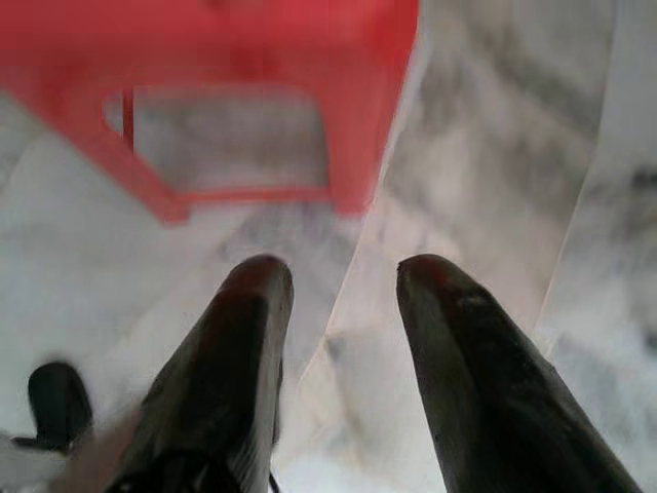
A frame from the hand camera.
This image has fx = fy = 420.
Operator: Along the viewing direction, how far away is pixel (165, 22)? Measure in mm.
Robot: Approx. 194 mm
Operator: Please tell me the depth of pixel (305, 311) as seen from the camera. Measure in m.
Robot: Approx. 0.63 m
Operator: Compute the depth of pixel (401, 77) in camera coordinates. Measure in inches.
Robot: Approx. 10 in
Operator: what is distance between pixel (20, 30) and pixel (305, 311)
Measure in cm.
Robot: Approx. 50 cm
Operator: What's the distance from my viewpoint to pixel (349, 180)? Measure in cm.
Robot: Approx. 41 cm
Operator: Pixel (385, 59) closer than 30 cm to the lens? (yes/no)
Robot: Yes
